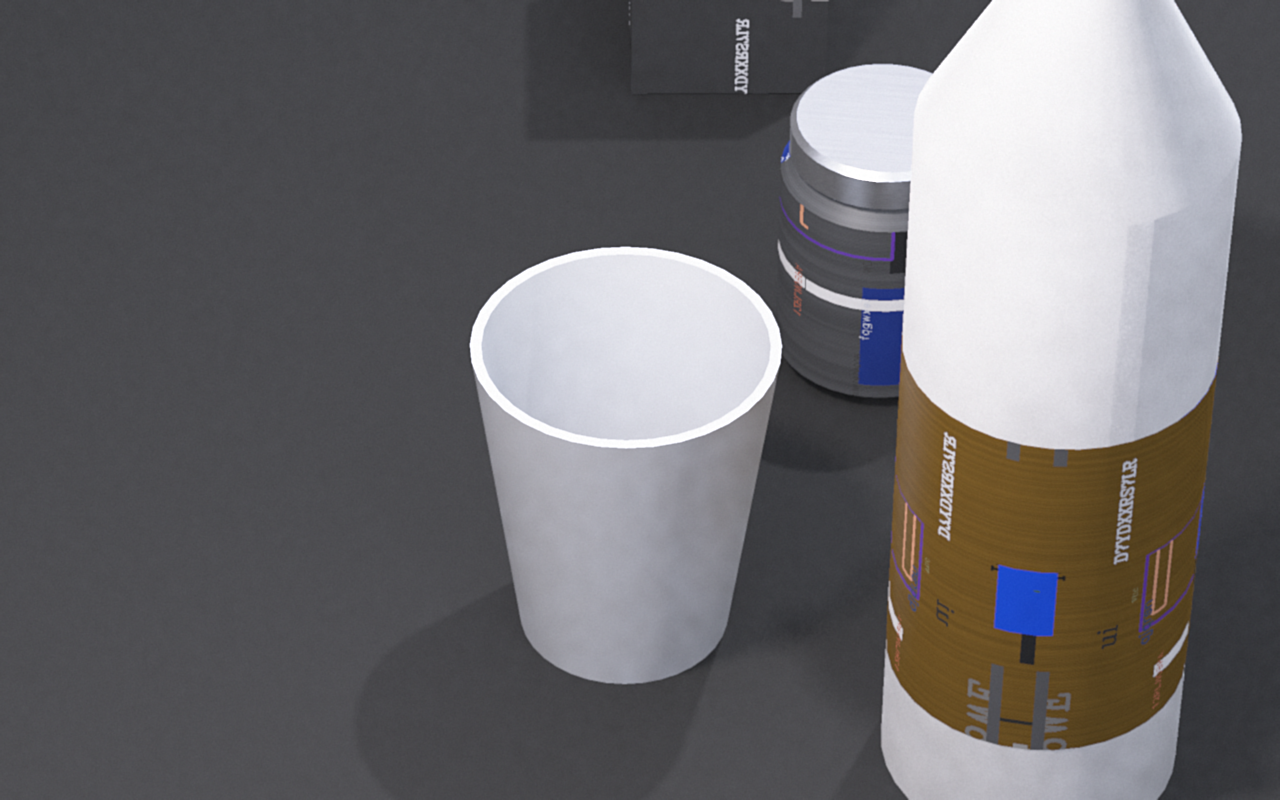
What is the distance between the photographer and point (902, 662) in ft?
4.777

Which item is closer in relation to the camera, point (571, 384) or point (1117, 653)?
point (1117, 653)

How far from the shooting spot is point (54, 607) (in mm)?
1544

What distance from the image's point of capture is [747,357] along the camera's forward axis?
1.499 metres

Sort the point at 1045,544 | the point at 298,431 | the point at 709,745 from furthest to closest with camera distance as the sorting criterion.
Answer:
1. the point at 298,431
2. the point at 709,745
3. the point at 1045,544

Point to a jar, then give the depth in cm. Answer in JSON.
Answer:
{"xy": [847, 228], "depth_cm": 157.0}

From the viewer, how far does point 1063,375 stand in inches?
53.18

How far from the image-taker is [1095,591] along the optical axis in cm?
140.4

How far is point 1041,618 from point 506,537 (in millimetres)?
185

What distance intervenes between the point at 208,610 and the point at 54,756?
76 mm

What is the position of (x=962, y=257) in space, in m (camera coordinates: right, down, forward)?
(0.086, -0.038, 1.341)

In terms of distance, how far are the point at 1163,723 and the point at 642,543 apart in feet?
0.528

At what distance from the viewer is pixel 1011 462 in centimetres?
137.5

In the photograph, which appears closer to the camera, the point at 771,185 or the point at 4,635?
the point at 4,635

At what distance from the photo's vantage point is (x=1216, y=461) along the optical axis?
159.9 centimetres

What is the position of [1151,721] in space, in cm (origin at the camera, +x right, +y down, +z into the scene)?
(14.8, 9.3, 145.4)

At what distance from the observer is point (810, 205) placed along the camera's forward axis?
1.576 metres

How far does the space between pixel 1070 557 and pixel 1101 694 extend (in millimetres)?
57
